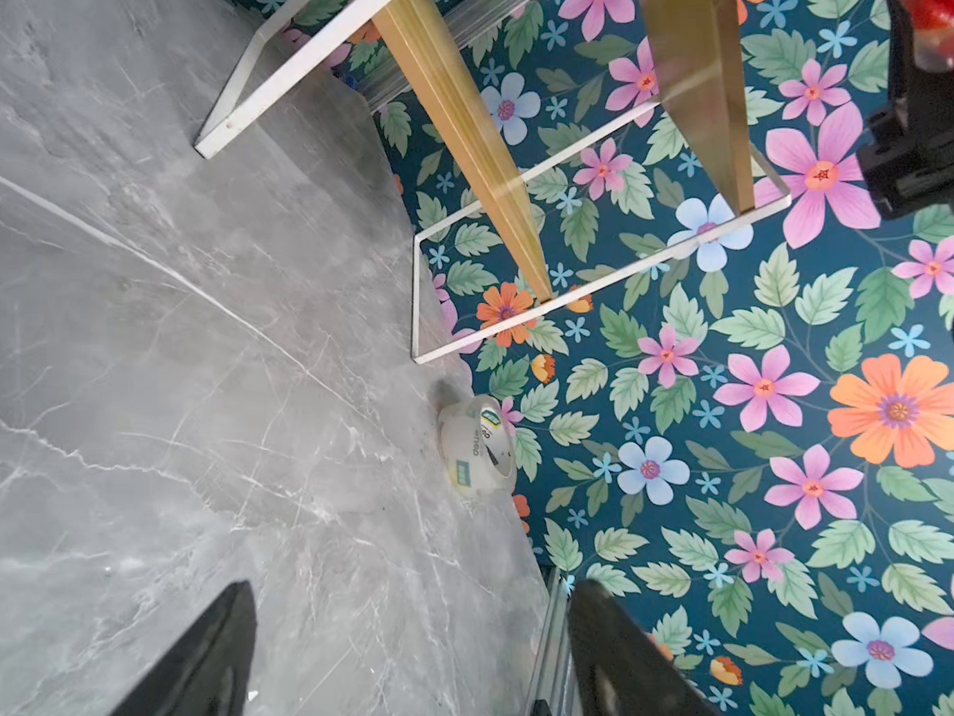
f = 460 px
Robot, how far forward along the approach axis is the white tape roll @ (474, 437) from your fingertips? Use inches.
13.1
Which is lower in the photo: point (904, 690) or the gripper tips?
point (904, 690)
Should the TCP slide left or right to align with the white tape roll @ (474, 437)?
right
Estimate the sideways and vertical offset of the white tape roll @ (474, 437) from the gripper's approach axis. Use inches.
2.5 to the right; 8.4 down
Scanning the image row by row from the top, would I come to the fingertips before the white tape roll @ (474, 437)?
no
